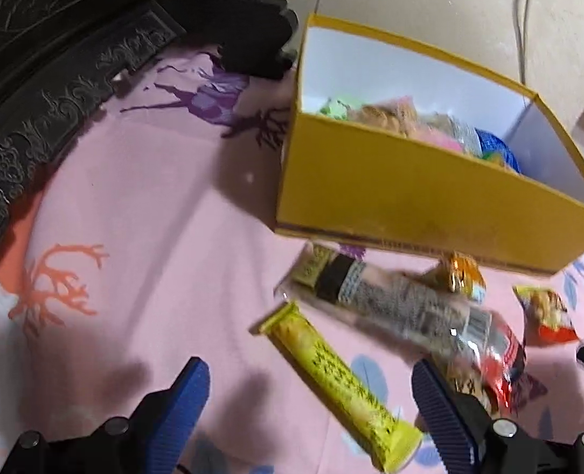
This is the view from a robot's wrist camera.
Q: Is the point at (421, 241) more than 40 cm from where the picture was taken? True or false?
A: False.
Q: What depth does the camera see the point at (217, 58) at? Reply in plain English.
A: It's 43.4 cm away.
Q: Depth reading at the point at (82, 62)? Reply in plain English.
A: 25.0 cm from the camera.
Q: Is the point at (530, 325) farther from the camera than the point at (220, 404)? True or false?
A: True.
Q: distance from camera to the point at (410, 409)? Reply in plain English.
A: I'd say 20.5 cm.
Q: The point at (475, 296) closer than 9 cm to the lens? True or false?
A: False.
